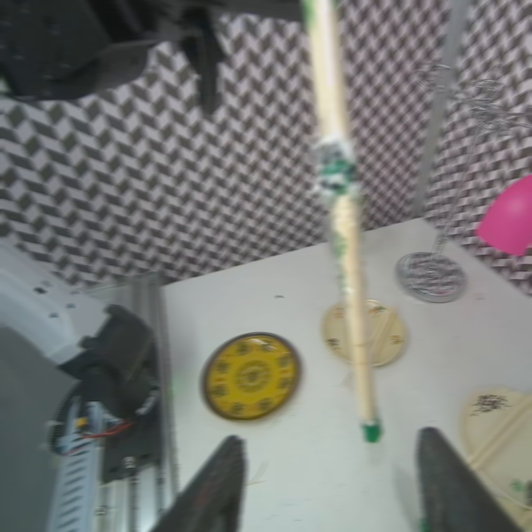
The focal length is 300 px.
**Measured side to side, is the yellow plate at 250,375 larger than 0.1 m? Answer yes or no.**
Yes

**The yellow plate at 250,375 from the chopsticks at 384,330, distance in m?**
~0.253 m

